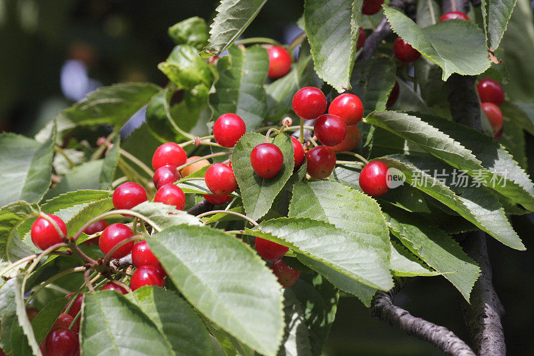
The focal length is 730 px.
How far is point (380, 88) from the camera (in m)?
0.48
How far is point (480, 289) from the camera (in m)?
0.44
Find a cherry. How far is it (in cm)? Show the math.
Pixel: (347, 108)
Opposite edges: (332, 101), (362, 115)
Size in pixels = sqrt((362 - 332)^2 + (115 - 101)^2) = 33 px
Actual size ≈ 2.0 cm
Depth = focal length * actual size / size in pixels = 730 * 2.0 / 33 = 44.2 cm
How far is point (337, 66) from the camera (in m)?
0.43
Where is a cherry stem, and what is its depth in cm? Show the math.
Pixel: (228, 212)
Opposite edges: (197, 215), (258, 224)
Size in pixels = sqrt((258 - 197)^2 + (224 - 215)^2) = 62 px
Actual size ≈ 3.2 cm
Depth = focal length * actual size / size in pixels = 730 * 3.2 / 62 = 37.7 cm
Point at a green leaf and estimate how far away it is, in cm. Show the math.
Pixel: (442, 43)
Opposite edges: (384, 12), (489, 63)
Size in pixels = sqrt((489 - 384)^2 + (63 - 12)^2) = 117 px
Actual size ≈ 7.0 cm
Depth = focal length * actual size / size in pixels = 730 * 7.0 / 117 = 43.7 cm
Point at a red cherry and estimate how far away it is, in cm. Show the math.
Pixel: (309, 103)
Opposite edges: (293, 105), (326, 100)
Size in pixels = sqrt((326 - 293)^2 + (105 - 100)^2) = 33 px
Actual size ≈ 1.9 cm
Depth = focal length * actual size / size in pixels = 730 * 1.9 / 33 = 42.0 cm
